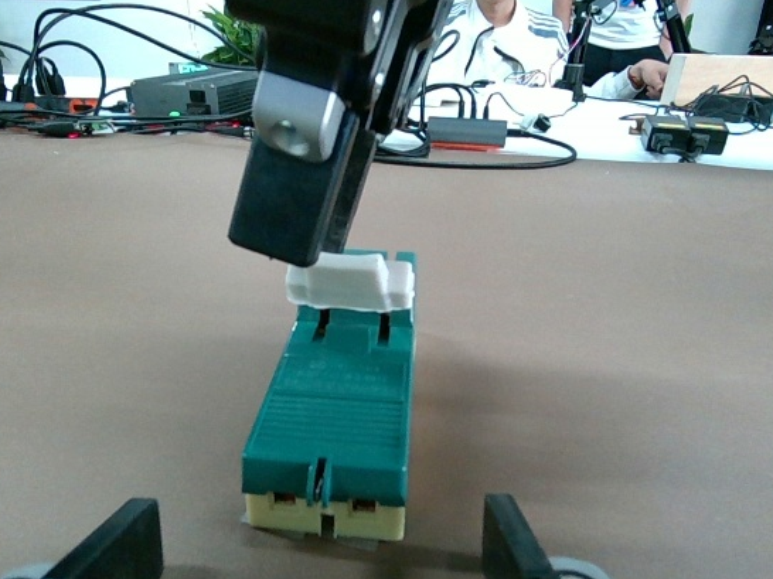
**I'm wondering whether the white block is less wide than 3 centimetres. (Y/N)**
Y

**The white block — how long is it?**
4.3 centimetres

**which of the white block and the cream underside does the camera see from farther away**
the white block

